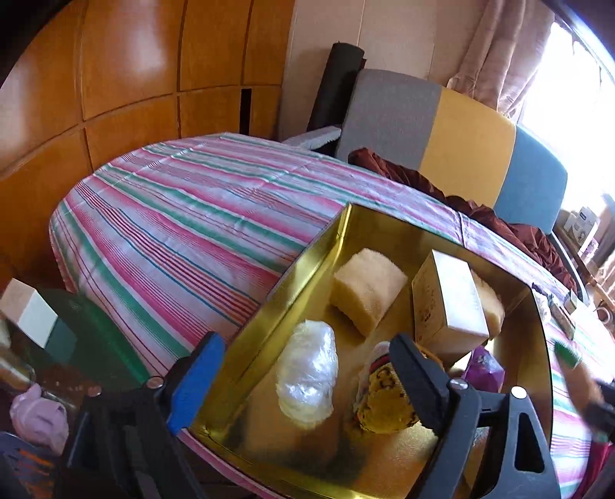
Report the depth difference of the point at [297, 160] with respect to the point at [225, 242].
A) 37.6cm
B) 13.0cm
C) 22.1cm
C
What is the true 3D distance from the point at [345, 324] to the point at [341, 74]?
A) 117.1cm
B) 171.7cm
A
Judging by depth only, is the point at [345, 324] nearer to the viewer than the point at [138, 130]?
A) Yes
B) No
A
Is the point at [447, 334] or the point at [341, 74] the nearer one?
A) the point at [447, 334]
B) the point at [341, 74]
A
Not the pixel distance, the real one: how far is the point at [447, 334] from the point at [297, 160]?
A) 47.0cm
B) 131.4cm
C) 78.5cm
D) 219.7cm
A
Give the depth of the point at [133, 291] relative to the camera.
A) 20.3cm
B) 11.6cm
A
